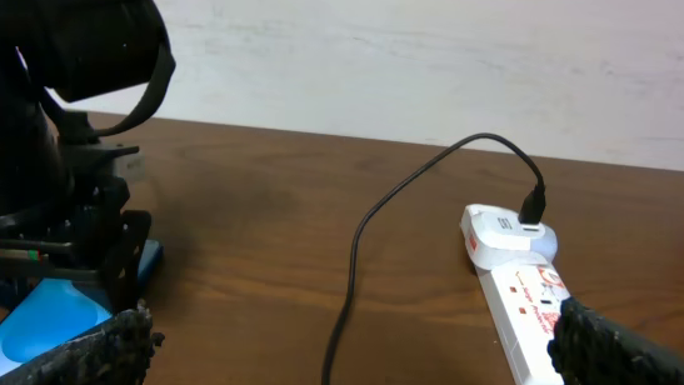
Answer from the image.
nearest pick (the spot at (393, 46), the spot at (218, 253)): the spot at (218, 253)
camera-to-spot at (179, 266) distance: 346 mm
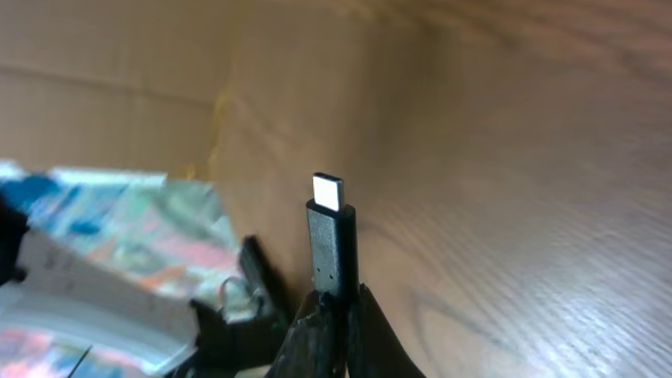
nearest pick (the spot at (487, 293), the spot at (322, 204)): the spot at (322, 204)
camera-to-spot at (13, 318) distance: 267 mm
